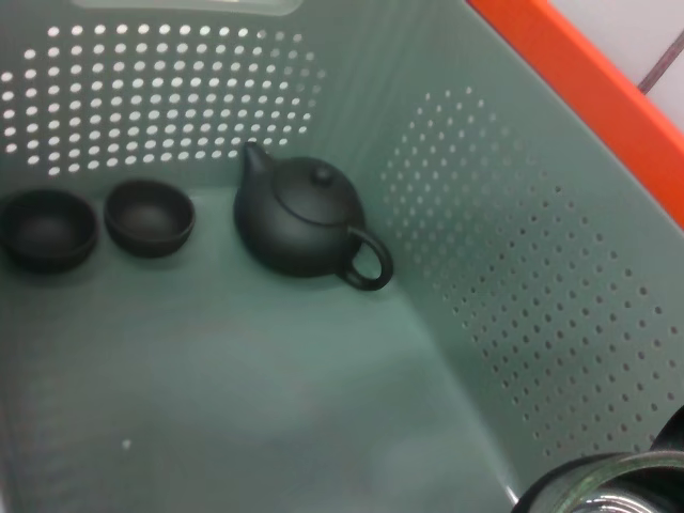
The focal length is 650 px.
How far is the spot at pixel <531, 246> from me, looking through this camera? A rough figure will do.
Around 318 millimeters
For the spot at pixel <439, 391> and the spot at pixel <137, 465>, whose distance to the camera is larger?
The spot at pixel <439, 391>
Going by depth from the camera, is the spot at pixel <576, 146> the nearer one relative to the spot at pixel <438, 244>? (Y/N)
Y
Depth reading at the spot at pixel <190, 390>? A rough figure will do.
Around 323 millimeters
Q: distance between the spot at pixel <438, 244> and the spot at pixel <190, 390>? A rough figure will do.
Around 158 millimeters
Given 200 millimeters, is the spot at pixel <535, 450> nearer the camera than that? (Y/N)
N
How much is the distance from the spot at pixel <535, 450> to the spot at pixel <439, 391>? A rough figure will do.
Around 62 millimeters
Distance from the spot at pixel <137, 465> to the spot at pixel <576, 146>? A rough figure will do.
Around 241 millimeters
